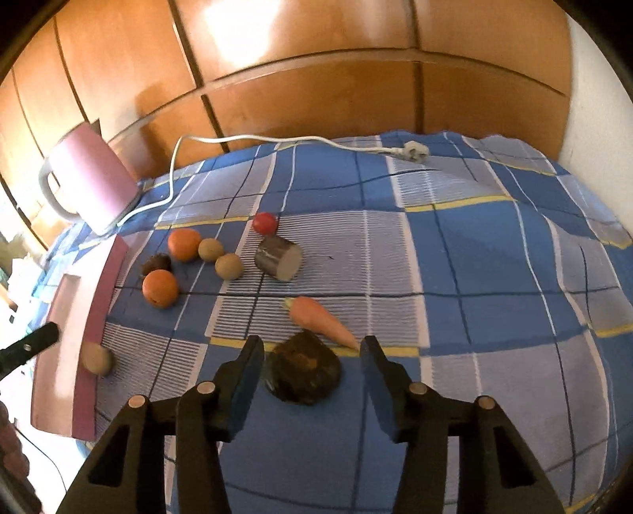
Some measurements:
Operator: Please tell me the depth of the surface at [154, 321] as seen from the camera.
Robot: 204 mm
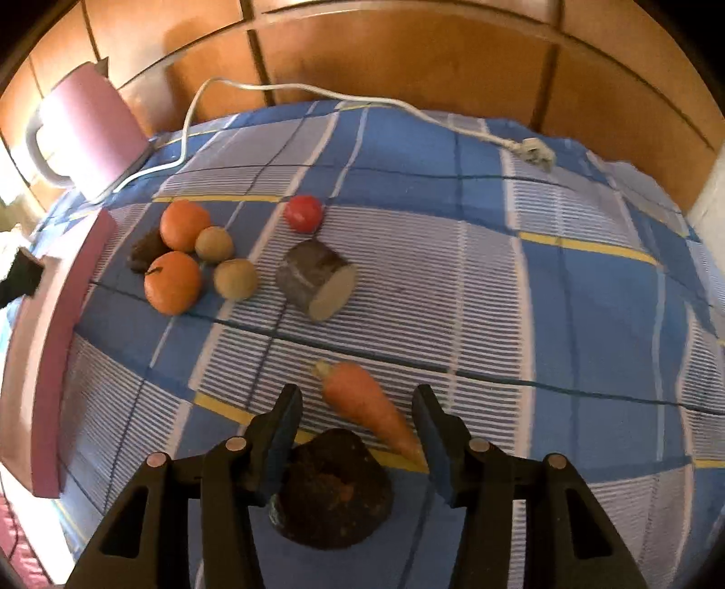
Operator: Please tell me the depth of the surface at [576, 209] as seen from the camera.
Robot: 144 mm
